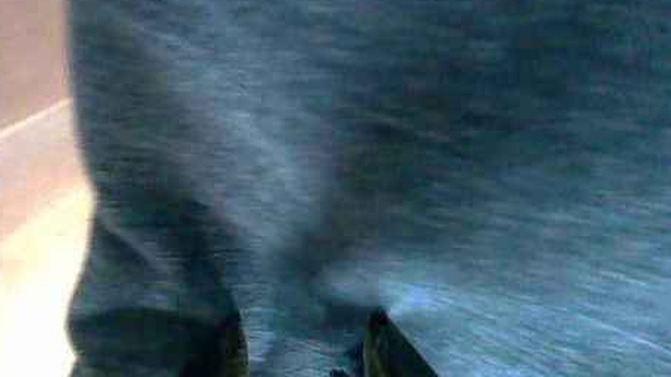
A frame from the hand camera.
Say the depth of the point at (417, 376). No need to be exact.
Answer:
About 69 millimeters from the camera.
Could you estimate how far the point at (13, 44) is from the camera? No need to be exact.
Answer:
It's 128 millimeters away.
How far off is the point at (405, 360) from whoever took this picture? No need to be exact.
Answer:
I'd say 74 millimeters.
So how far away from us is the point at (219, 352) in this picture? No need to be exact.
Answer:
I'd estimate 76 millimeters.
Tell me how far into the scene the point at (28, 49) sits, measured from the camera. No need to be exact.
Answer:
That's 128 millimeters.
